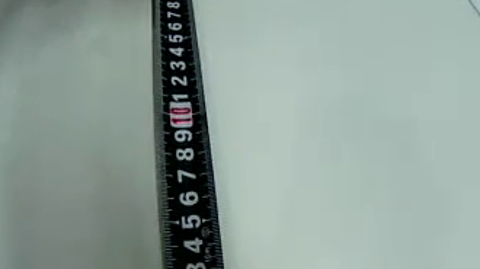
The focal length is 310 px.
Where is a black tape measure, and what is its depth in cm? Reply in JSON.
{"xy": [194, 265], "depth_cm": 11.3}
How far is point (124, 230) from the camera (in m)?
0.139
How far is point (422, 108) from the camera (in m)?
0.156
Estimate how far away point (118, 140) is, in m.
0.153
